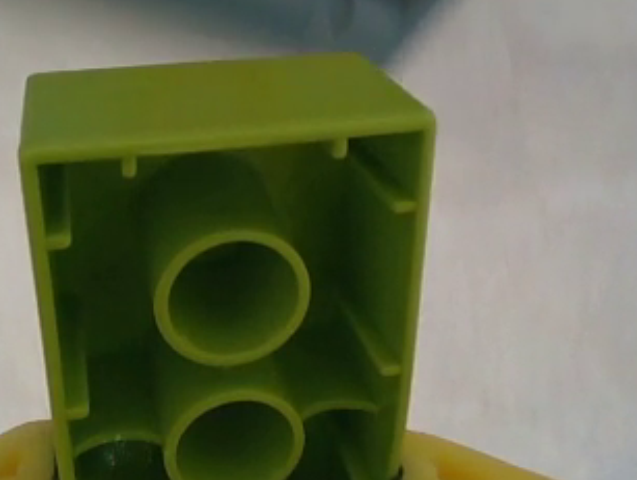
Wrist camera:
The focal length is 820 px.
What is the depth value of the point at column 247, row 476 in m? Tell me briefly. -> The point at column 247, row 476 sits 0.079 m from the camera.
What is the depth value of the point at column 355, row 437 in m? Tell me briefly. -> The point at column 355, row 437 sits 0.082 m from the camera.
What is the depth value of the lime green brick at pixel column 227, row 294 in m? Tell me briefly. -> The lime green brick at pixel column 227, row 294 sits 0.079 m from the camera.
